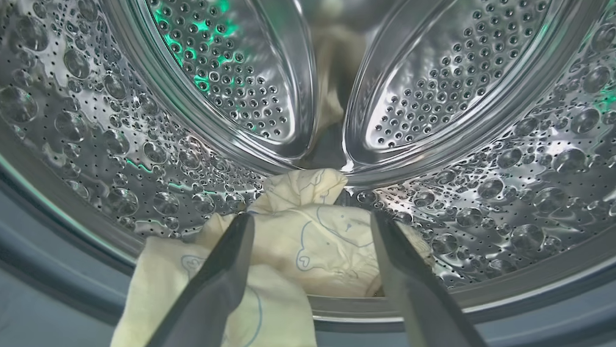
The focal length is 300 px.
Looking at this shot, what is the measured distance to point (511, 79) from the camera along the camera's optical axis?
0.34 m

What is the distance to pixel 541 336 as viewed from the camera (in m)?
0.15

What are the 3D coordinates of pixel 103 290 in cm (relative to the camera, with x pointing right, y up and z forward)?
(-10.0, -5.7, 14.5)

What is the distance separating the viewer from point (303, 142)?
43.6 cm

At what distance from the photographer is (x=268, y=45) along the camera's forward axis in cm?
35.5

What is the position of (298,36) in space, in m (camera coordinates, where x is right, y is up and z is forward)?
(-0.010, 0.156, 0.334)

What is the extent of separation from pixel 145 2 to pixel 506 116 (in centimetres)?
43.5

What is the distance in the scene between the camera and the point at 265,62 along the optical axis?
0.37 m

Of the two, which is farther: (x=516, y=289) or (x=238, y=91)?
(x=238, y=91)

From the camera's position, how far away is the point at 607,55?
0.845ft

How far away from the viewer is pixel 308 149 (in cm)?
44.0

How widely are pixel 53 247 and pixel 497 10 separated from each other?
41.5cm

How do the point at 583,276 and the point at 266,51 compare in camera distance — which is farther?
the point at 266,51

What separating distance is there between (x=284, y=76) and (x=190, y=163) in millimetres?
158

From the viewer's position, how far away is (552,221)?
0.832 ft

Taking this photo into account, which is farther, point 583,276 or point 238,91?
point 238,91

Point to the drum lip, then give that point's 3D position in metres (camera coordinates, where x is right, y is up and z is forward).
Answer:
(496,297), at (0.110, -0.072, 0.175)

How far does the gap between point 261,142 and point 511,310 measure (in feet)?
1.16
